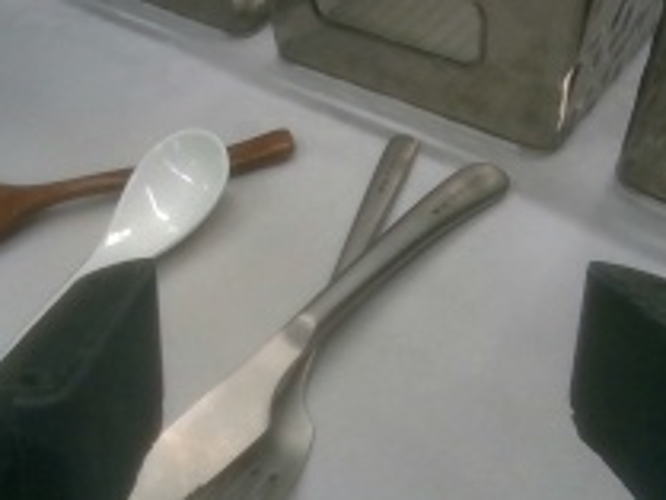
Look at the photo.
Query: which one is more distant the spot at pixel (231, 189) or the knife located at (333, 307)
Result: spot at pixel (231, 189)
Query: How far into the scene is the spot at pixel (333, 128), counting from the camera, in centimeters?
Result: 30.9
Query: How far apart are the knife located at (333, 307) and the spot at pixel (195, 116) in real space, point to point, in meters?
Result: 0.139
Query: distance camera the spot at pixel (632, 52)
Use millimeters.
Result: 310
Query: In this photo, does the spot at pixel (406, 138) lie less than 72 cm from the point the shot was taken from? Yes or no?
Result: yes
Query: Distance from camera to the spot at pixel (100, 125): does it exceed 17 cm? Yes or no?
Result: yes
